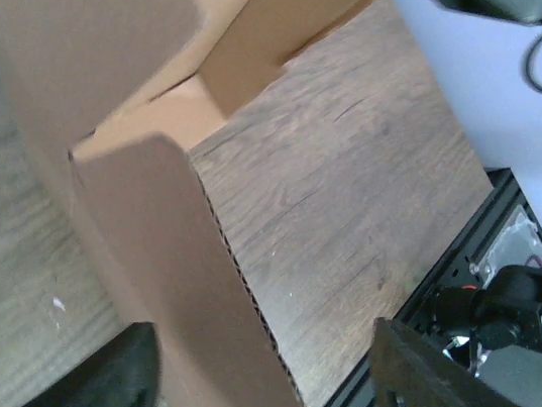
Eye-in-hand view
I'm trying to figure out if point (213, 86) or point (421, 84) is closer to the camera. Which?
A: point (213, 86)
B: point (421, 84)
A
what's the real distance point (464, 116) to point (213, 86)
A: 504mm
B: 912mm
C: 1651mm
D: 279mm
A
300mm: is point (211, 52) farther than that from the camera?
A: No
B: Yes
B
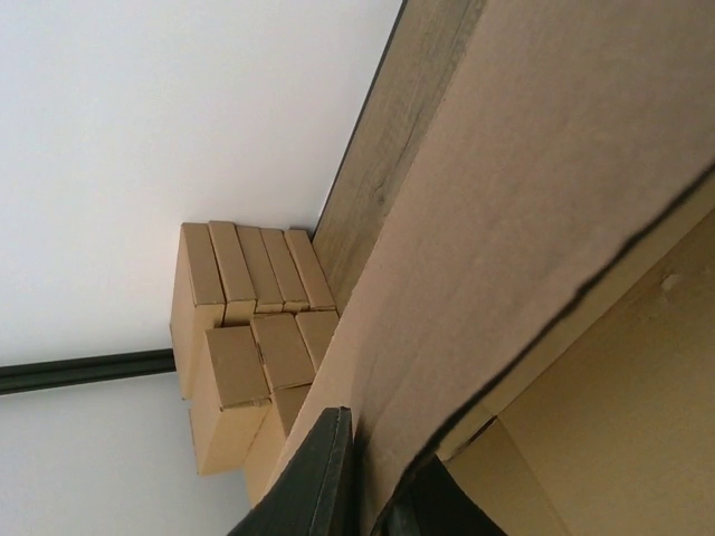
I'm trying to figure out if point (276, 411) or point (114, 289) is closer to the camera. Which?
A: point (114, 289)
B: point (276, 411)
B
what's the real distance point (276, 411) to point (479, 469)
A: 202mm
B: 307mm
A
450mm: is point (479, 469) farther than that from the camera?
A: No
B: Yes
A
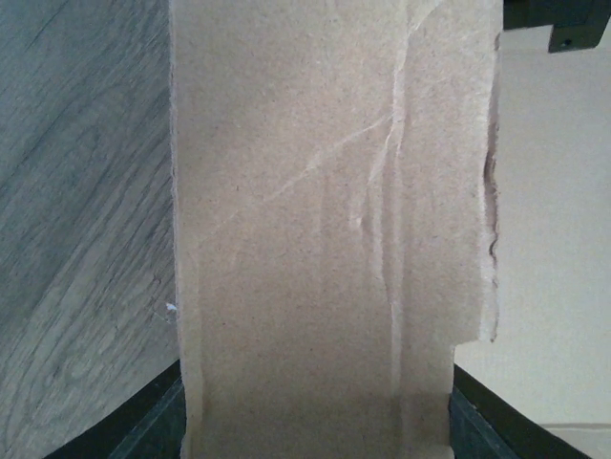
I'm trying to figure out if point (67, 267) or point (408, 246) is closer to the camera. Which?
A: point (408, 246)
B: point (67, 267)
A
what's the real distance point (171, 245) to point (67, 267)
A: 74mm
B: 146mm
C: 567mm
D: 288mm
A
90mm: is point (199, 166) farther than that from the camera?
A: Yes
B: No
B
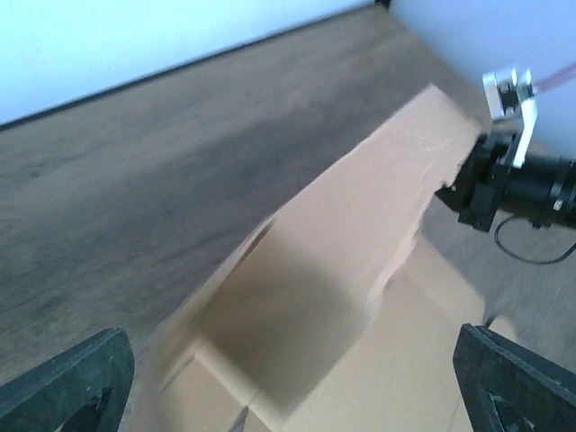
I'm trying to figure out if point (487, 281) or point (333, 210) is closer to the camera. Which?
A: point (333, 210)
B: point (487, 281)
A
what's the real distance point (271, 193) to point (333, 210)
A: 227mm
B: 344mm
B
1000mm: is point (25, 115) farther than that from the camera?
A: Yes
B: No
B
